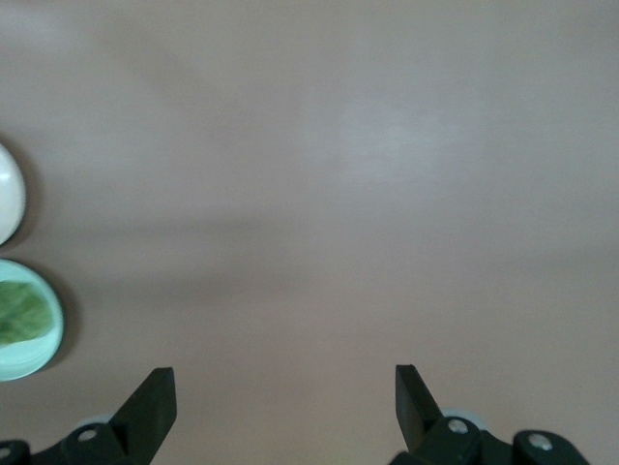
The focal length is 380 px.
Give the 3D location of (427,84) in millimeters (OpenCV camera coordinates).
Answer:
(177, -229, 572)

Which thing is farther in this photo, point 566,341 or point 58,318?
point 566,341

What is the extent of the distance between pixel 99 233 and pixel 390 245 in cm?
46.7

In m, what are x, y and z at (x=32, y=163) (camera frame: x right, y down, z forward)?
(-0.435, -0.110, 0.577)

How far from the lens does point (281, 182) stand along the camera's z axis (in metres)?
0.590

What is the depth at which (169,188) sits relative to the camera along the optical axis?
0.587 m

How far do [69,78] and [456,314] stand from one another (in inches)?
28.13

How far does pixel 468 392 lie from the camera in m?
0.643

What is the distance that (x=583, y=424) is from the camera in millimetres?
656

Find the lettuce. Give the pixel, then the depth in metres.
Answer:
(15, 314), 0.595 metres

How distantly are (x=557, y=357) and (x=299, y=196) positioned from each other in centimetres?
52.2

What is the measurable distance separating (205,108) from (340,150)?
218 mm

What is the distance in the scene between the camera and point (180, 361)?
627mm

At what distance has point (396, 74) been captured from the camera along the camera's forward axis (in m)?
0.569

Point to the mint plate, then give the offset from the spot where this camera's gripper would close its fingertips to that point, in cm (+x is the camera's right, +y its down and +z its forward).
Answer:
(50, 339), offset (-40.8, 10.9, 43.1)

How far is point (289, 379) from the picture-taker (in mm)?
633

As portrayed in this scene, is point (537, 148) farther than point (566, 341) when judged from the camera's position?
No

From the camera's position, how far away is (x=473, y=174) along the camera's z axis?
59.3 cm
